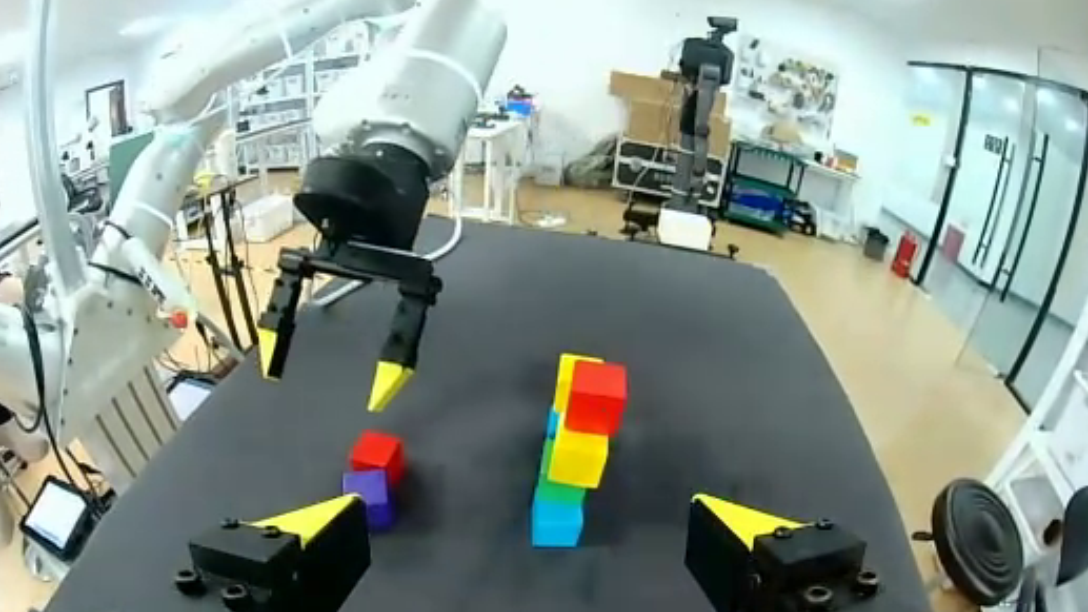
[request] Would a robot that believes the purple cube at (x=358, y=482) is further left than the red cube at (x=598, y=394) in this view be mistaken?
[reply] No
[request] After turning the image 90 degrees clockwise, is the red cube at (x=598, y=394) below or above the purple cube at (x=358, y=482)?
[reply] Below
